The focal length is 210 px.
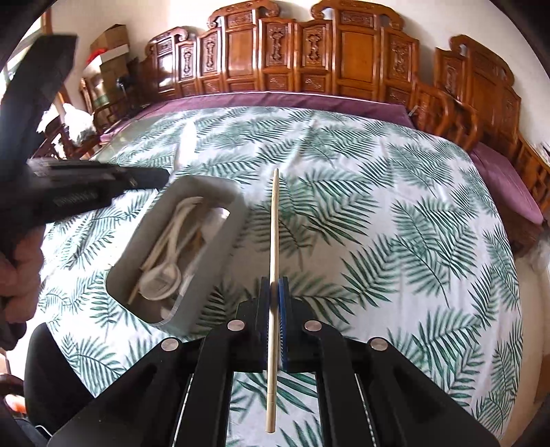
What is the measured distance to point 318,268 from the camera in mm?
250

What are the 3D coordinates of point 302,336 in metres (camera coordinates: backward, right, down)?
(-0.078, 0.012, 0.042)

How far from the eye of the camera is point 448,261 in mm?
229

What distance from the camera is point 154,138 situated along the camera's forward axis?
1.817ft

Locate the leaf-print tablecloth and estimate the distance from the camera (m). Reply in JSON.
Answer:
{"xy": [395, 213], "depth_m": 0.290}

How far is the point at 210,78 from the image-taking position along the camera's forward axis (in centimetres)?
114.2

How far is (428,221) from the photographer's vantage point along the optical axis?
0.900ft

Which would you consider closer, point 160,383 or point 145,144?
point 160,383

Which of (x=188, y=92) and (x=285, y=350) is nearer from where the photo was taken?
(x=285, y=350)

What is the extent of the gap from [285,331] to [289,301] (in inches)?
0.85

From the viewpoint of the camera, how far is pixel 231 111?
0.59 metres

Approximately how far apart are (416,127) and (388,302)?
92.3cm

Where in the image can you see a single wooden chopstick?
(274, 226)

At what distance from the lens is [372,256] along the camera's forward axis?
252mm

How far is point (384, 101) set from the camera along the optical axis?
0.89 metres

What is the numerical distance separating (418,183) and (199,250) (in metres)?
0.40

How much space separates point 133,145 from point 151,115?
84.0cm

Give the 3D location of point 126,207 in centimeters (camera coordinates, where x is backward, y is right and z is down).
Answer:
(-35.6, -30.2, -5.0)

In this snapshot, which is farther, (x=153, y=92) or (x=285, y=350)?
(x=153, y=92)
